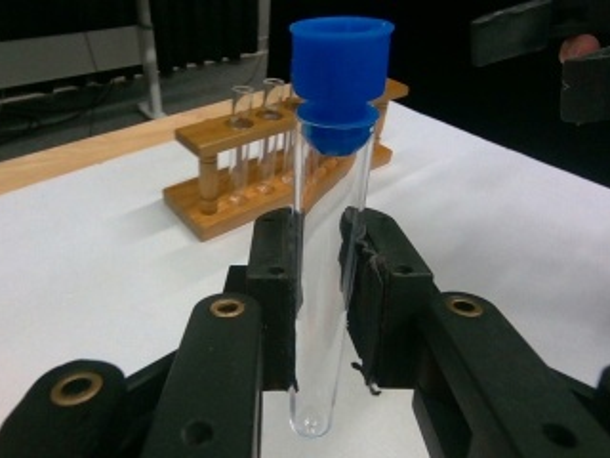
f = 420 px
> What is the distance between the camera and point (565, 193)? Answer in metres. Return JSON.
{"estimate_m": 0.454}
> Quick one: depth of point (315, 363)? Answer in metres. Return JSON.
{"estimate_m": 0.093}
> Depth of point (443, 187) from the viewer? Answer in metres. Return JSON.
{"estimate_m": 0.438}
